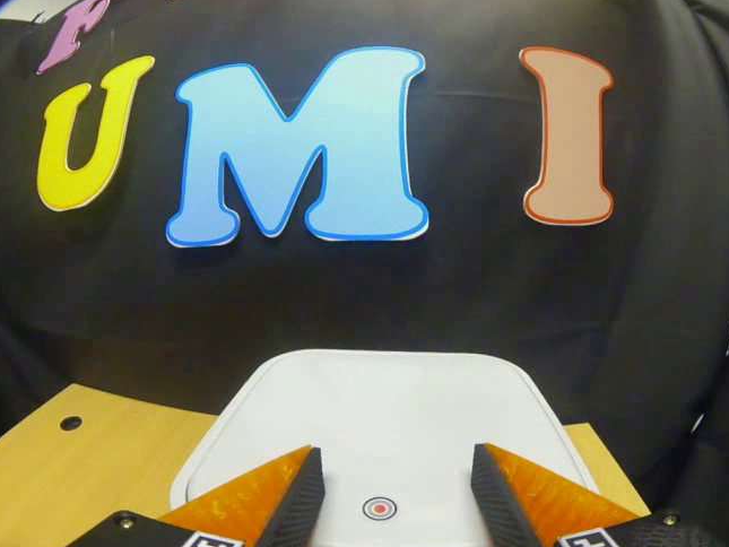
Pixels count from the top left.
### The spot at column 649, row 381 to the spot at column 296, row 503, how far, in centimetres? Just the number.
62.2

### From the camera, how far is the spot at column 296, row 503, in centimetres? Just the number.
9.8

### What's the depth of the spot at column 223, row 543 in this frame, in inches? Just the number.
2.4

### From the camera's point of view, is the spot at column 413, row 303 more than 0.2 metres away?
Yes.

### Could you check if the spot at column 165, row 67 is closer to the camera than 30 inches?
Yes.

